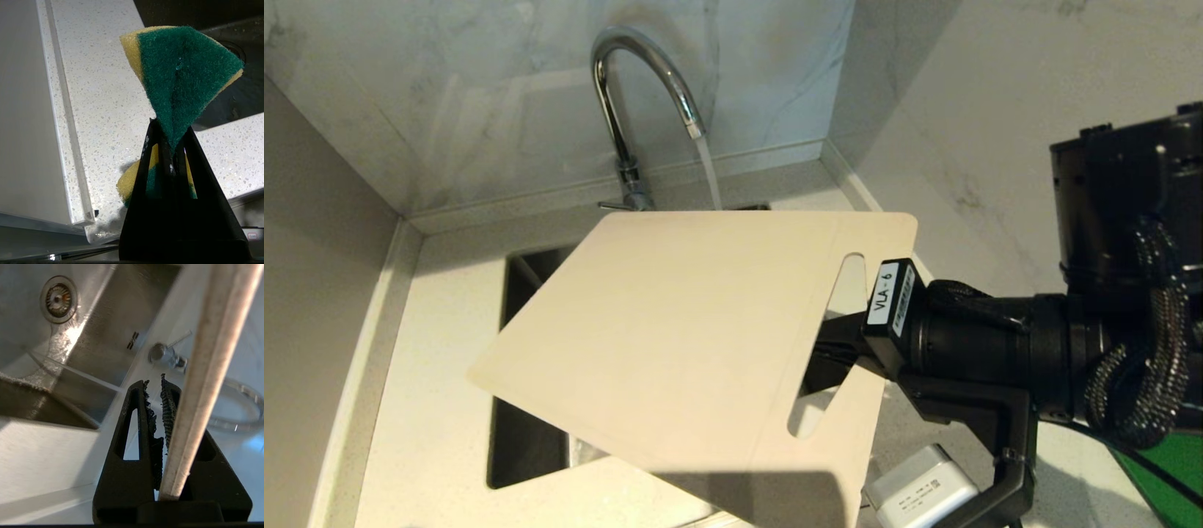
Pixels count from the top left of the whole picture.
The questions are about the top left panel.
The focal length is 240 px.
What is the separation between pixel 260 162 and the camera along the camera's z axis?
0.987 feet

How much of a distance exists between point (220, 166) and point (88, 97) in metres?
0.213

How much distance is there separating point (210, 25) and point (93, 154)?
0.553m

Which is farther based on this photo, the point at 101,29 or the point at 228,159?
the point at 101,29

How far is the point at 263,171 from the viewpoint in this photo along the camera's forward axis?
29.5 cm

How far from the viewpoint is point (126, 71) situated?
384 mm

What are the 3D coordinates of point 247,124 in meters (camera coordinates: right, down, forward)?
(0.163, -0.011, 0.325)

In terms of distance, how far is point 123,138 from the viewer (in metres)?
0.333

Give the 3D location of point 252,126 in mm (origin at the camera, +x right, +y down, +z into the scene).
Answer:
(168, -8, 323)

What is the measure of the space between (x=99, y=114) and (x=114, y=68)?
0.086m

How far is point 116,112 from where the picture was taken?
352mm

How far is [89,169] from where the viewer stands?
31.3cm

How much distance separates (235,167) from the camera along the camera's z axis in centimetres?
30.1

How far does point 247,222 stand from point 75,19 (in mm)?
1002

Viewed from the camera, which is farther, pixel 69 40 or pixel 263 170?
pixel 69 40

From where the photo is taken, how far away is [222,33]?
0.657 metres
